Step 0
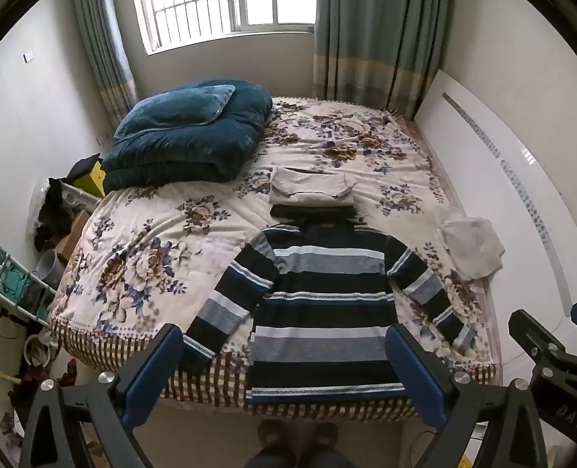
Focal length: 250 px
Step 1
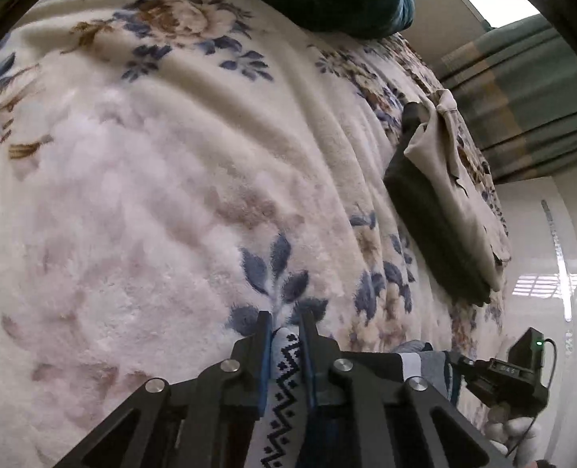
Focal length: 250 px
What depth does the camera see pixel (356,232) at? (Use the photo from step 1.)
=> 8.6 in
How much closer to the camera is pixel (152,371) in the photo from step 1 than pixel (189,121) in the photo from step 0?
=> 36.9 in
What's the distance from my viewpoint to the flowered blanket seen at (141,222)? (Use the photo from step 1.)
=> 4.6 in
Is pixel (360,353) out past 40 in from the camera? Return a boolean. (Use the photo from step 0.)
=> false
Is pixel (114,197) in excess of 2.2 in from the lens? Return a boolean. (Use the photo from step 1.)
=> true
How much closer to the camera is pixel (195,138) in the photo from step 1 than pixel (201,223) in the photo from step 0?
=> 30.5 in
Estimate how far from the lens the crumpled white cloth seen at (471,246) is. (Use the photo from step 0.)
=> 33.2 in
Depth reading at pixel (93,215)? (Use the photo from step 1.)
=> 3.9 in
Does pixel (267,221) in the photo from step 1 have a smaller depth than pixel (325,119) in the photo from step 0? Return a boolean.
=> true
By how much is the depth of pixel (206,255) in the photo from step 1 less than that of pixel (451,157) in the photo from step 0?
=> 41.6 in
